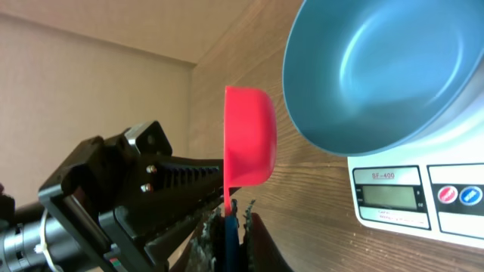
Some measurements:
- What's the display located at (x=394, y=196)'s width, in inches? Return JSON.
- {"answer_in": 0.8}
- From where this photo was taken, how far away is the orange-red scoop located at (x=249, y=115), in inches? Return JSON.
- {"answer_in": 5.2}
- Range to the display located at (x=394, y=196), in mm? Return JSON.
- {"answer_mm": 231}
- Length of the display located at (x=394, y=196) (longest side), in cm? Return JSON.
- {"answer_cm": 4.7}
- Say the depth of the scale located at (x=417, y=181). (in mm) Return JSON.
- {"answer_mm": 213}
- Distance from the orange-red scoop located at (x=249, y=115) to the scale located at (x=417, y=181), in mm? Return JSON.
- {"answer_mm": 179}
